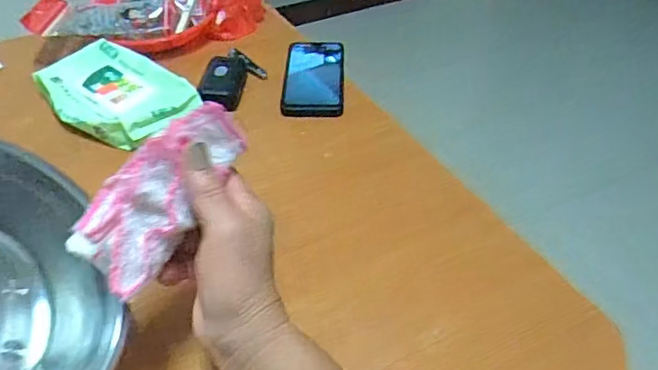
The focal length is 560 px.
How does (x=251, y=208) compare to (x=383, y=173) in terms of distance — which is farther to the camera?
(x=383, y=173)

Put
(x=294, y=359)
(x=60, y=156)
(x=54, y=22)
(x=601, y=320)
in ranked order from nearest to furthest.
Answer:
(x=294, y=359), (x=601, y=320), (x=60, y=156), (x=54, y=22)

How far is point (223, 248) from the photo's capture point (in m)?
0.327

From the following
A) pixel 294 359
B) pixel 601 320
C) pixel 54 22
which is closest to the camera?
pixel 294 359

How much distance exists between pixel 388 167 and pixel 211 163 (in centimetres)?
26.5

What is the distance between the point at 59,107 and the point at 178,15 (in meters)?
0.236

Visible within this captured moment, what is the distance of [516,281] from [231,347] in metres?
0.254

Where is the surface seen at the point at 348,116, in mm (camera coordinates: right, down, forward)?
(23, -81, 661)

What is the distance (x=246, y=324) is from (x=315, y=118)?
1.255 feet

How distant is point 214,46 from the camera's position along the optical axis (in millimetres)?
812

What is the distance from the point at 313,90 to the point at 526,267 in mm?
341

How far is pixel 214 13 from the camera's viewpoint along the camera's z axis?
79.8 cm

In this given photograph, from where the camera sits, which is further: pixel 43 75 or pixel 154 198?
pixel 43 75

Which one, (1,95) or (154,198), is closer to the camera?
(154,198)

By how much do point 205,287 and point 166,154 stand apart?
86mm

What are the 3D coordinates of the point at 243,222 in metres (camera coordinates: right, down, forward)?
(-0.051, 0.022, 0.331)

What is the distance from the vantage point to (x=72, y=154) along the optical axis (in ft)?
2.153

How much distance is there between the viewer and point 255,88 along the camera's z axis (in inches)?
28.23

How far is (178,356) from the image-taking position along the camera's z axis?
438 mm

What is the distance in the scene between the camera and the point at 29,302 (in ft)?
1.312

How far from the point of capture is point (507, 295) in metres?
0.462

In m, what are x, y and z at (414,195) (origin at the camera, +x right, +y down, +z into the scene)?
(0.083, 0.010, 0.543)

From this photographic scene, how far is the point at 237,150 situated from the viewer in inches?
14.45
